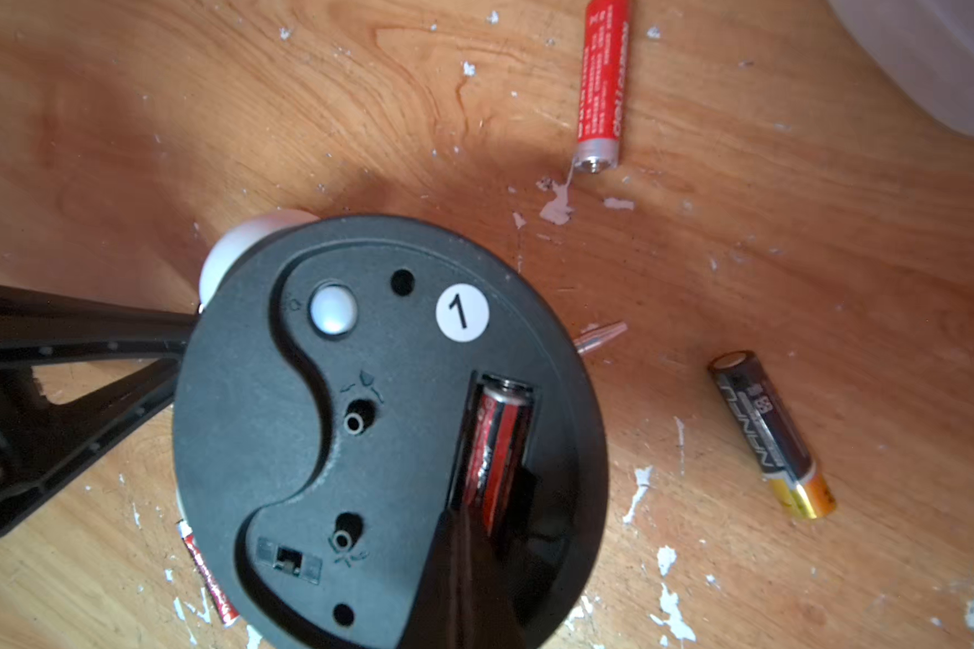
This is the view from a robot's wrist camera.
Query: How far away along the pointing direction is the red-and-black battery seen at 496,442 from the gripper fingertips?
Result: 0.006m
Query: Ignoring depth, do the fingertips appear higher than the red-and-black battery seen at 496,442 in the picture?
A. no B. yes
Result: A.
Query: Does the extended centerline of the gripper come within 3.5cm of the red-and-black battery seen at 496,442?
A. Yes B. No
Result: A.
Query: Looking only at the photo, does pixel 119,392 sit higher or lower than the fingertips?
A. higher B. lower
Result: A.
